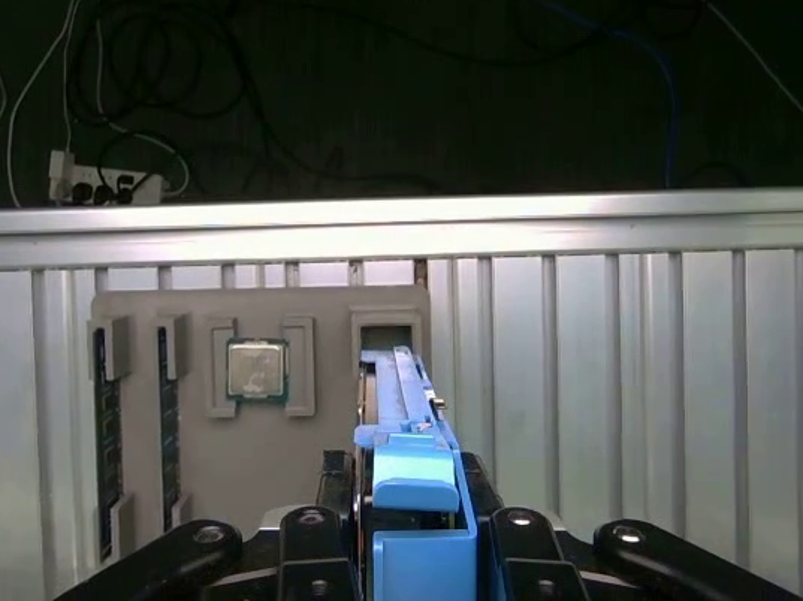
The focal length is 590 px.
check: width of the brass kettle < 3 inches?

not in this picture

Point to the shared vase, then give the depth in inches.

not visible

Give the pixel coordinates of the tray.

[329, 317]

